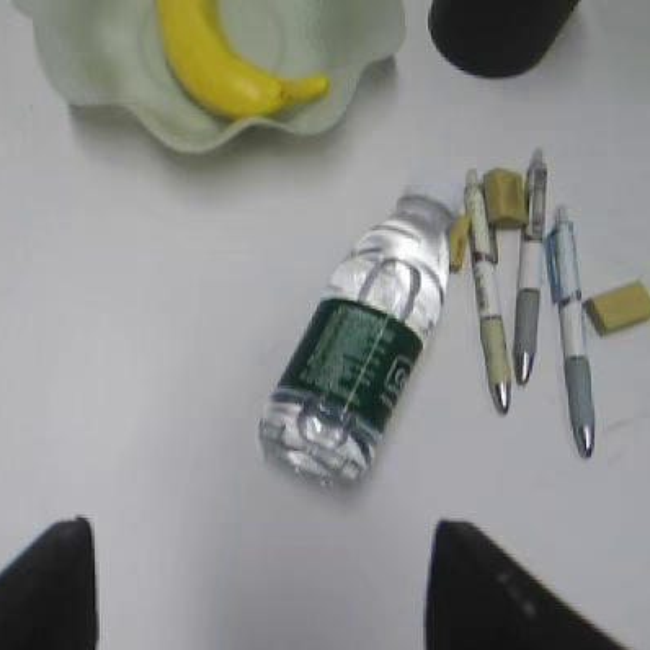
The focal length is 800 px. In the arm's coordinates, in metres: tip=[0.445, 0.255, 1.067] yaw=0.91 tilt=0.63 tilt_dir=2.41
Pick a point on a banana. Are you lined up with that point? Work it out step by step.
Banana: pixel (226, 82)
Spot straight below the gripper: (219, 581)
Offset right in the picture ≈ -0.001 m
Offset up in the picture ≈ 0.265 m
Picture right, in the arm's axes = (cos(yaw), sin(yaw)) = (cos(0.91), sin(0.91)) = (0.614, 0.790)
Picture up, in the arm's axes = (-sin(yaw), cos(yaw)) = (-0.790, 0.614)
Move = offset right × picture right + offset up × picture up = -0.001 × (0.614, 0.790) + 0.265 × (-0.790, 0.614) = (-0.210, 0.162) m
Goal = tip + move = (0.445, 0.255) + (-0.210, 0.162) = (0.235, 0.417) m
Length of the move = √((-0.210)² + 0.162²) = 0.265 m
Lined up (within 0.02 m)? 0.265 ≥ 0.02, so no
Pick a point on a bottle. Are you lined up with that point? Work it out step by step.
Bottle: pixel (333, 399)
Spot straight below the gripper: (219, 581)
Offset right in the picture ≈ 0.052 m
Offset up in the picture ≈ 0.083 m
Picture right, in the arm's axes = (cos(yaw), sin(yaw)) = (cos(0.91), sin(0.91)) = (0.614, 0.790)
Picture up, in the arm's axes = (-sin(yaw), cos(yaw)) = (-0.790, 0.614)
Move = offset right × picture right + offset up × picture up = 0.052 × (0.614, 0.790) + 0.083 × (-0.790, 0.614) = (-0.034, 0.092) m
Goal = tip + move = (0.445, 0.255) + (-0.034, 0.092) = (0.411, 0.347) m
Length of the move = √((-0.034)² + 0.092²) = 0.098 m
Lined up (within 0.02 m)? 0.098 ≥ 0.02, so no
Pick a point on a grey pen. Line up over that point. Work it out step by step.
Grey pen: pixel (562, 265)
Spot straight below the gripper: (219, 581)
Offset right in the picture ≈ 0.190 m
Offset up in the picture ≈ 0.173 m
Picture right, in the arm's axes = (cos(yaw), sin(yaw)) = (cos(0.91), sin(0.91)) = (0.614, 0.790)
Picture up, in the arm's axes = (-sin(yaw), cos(yaw)) = (-0.790, 0.614)
Move = offset right × picture right + offset up × picture up = 0.190 × (0.614, 0.790) + 0.173 × (-0.790, 0.614) = (-0.020, 0.256) m
Goal = tip + move = (0.445, 0.255) + (-0.020, 0.256) = (0.425, 0.511) m
Length of the move = √((-0.020)² + 0.256²) = 0.257 m
Lined up before the move (within 0.02 m)? 0.257 ≥ 0.02, so no
